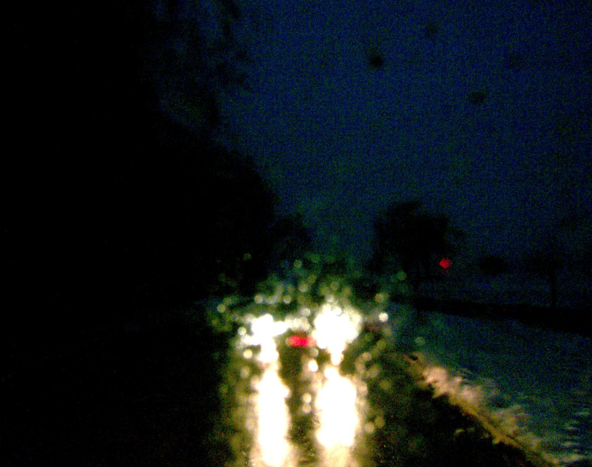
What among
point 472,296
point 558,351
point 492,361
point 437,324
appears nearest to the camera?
point 492,361

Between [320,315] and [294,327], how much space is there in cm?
58

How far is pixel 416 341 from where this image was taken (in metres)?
9.26

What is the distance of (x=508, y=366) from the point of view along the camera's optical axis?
6.40 m

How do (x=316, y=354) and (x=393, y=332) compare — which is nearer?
(x=316, y=354)

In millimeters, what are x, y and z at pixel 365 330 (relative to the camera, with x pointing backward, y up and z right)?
(-12436, -3100, 2218)

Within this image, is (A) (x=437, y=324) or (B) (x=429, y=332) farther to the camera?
(A) (x=437, y=324)

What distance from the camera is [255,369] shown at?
7544mm

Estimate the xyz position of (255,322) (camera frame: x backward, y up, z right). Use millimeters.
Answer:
(-15970, -3685, -1698)

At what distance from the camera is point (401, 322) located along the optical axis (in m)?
12.8

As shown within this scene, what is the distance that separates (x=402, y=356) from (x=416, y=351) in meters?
0.41

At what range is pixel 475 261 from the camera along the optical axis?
26737mm

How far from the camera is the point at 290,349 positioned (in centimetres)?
754

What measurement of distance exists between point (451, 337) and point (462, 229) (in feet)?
64.2

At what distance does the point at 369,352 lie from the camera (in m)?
8.90

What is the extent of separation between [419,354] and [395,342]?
6.00 feet

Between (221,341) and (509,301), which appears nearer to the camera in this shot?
(221,341)

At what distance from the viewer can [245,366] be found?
7755 mm

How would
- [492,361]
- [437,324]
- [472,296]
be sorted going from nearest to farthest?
1. [492,361]
2. [437,324]
3. [472,296]

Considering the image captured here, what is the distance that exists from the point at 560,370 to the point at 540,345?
225 centimetres

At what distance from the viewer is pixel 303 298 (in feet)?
25.6

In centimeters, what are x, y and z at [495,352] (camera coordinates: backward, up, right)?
(-738, -222, 368)

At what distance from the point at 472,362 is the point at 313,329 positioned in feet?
9.27
